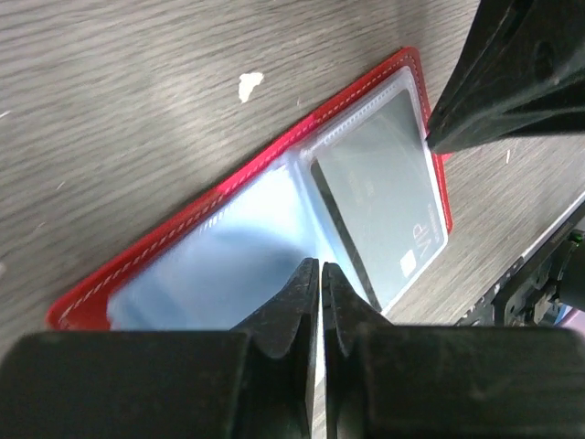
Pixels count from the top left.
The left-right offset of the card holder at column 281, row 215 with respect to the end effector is 0.5in left.
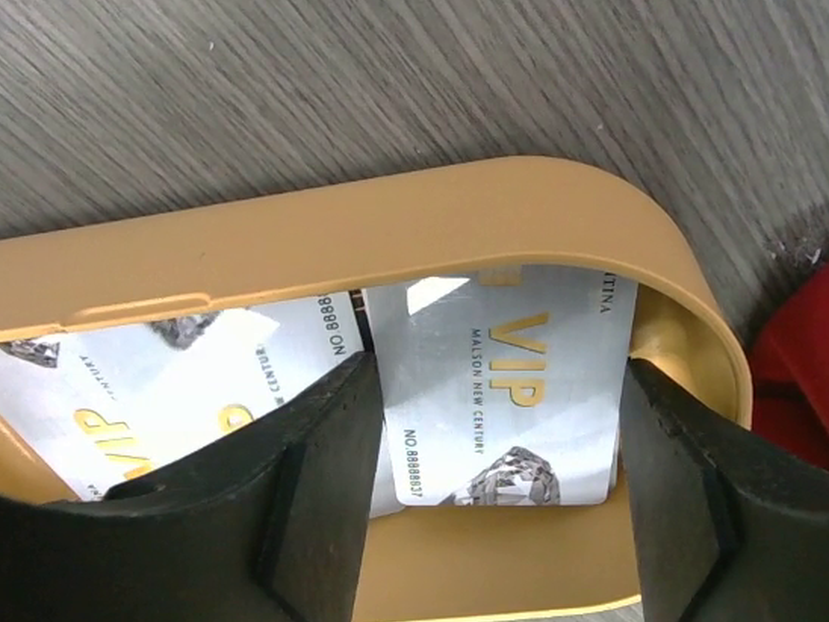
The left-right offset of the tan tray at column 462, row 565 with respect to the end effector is 0.4in left.
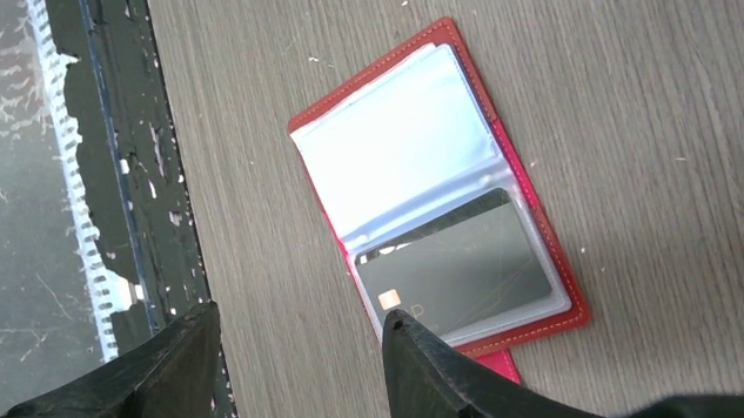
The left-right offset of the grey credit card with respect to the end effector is 3.0in right.
